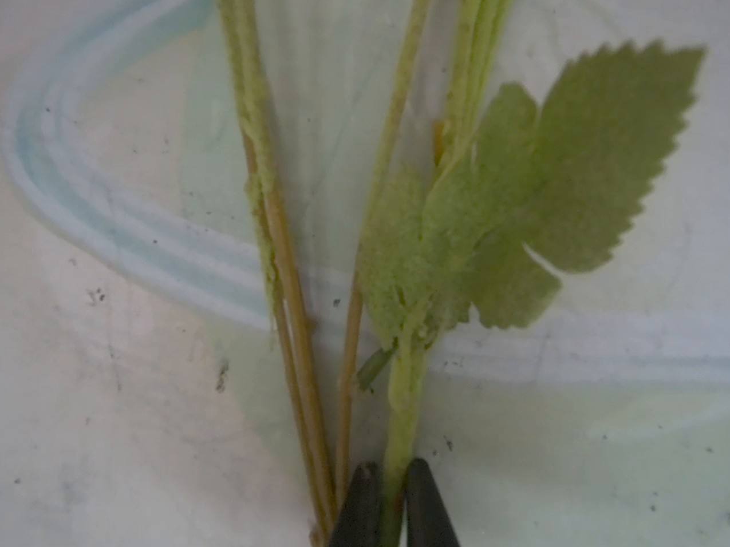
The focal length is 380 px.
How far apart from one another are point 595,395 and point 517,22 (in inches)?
3.45

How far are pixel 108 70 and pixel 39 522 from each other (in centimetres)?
11.0

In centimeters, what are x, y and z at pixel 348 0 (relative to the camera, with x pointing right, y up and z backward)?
(-0.4, 6.1, -9.2)

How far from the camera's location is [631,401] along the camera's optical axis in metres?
0.092

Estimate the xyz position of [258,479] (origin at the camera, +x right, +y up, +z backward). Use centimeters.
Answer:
(-2.7, -4.9, -10.2)

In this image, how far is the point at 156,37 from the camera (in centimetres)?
9.7

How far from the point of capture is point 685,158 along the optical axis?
0.287 ft

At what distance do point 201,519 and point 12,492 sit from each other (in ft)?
0.163

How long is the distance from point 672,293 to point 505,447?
5.5 centimetres

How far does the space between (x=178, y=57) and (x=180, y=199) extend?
0.106 ft

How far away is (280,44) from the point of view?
0.094 metres

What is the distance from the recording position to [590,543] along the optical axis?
0.096m

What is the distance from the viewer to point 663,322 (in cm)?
9.0

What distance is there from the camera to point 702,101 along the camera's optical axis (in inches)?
3.39

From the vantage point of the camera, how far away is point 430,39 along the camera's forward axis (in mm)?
91

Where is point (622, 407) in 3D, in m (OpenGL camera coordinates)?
(0.065, -0.031, -0.093)

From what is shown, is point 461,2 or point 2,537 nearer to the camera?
point 461,2

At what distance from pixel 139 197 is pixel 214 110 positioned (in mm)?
28

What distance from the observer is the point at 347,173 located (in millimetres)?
95
